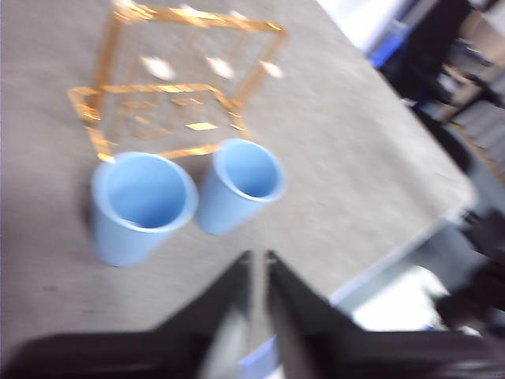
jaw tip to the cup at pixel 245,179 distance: 32.5 cm
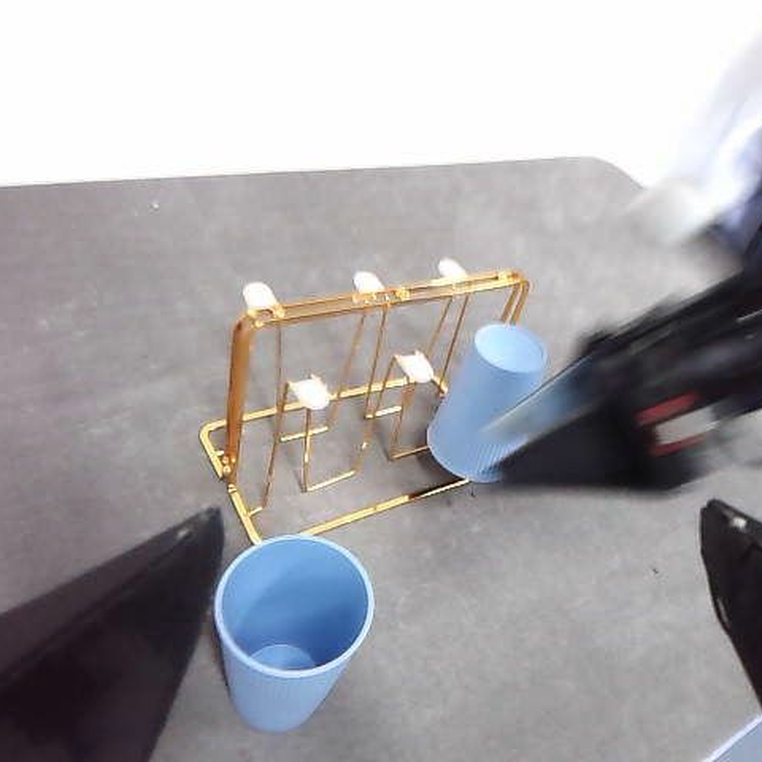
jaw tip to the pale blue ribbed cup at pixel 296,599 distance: 34.9 cm
